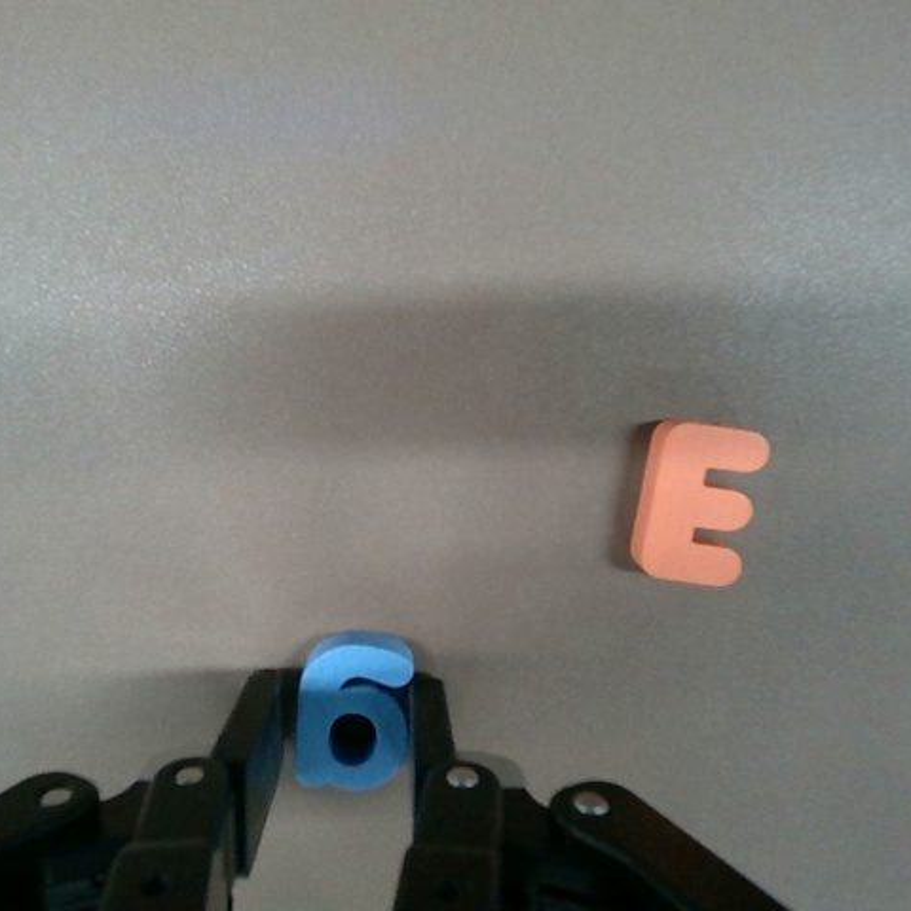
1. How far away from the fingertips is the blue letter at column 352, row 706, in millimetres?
19
